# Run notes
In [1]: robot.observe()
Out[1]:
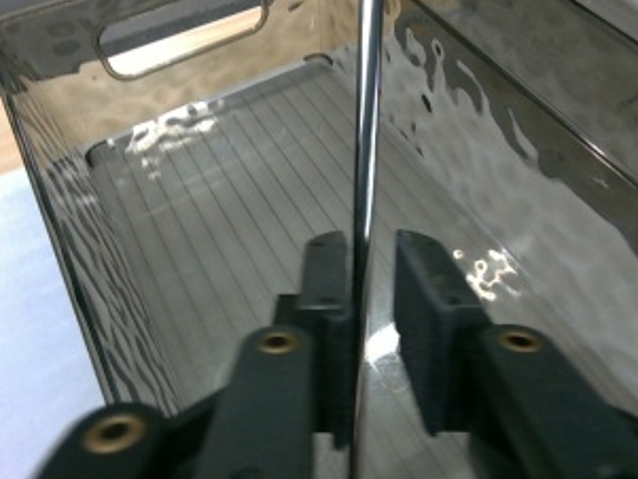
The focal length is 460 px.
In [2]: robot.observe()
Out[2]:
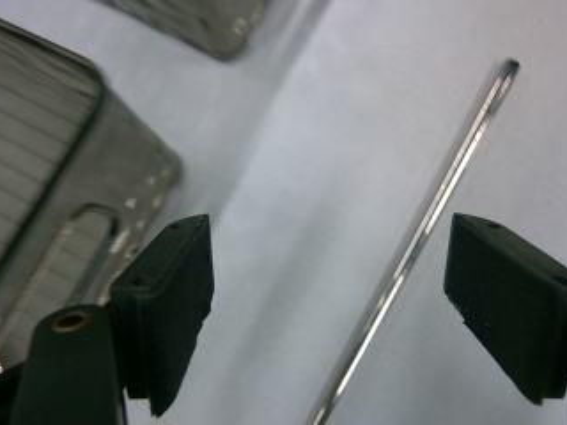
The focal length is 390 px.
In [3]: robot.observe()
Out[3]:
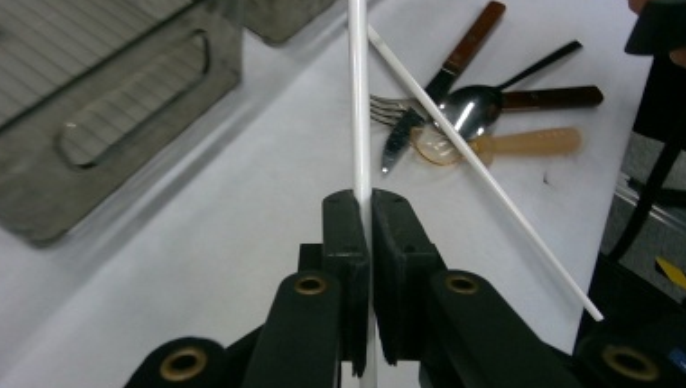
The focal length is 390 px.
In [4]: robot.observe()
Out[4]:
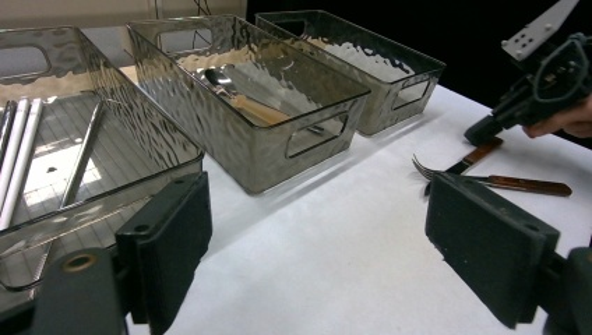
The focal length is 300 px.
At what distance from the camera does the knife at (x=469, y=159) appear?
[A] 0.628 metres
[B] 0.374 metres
B
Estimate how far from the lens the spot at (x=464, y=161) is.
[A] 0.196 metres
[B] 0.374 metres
B
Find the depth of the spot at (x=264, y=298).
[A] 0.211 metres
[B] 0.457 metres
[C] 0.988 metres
A
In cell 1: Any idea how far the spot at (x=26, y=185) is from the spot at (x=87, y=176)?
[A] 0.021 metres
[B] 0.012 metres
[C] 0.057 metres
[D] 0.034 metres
D
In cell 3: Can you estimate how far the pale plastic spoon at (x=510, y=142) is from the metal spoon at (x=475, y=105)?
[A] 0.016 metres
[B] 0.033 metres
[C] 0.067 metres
B
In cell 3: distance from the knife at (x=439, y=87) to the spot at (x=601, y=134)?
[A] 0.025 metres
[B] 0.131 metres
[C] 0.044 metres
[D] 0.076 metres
B
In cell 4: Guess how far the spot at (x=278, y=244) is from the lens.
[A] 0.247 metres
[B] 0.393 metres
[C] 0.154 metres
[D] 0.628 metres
A
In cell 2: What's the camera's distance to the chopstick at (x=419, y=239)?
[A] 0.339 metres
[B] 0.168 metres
B
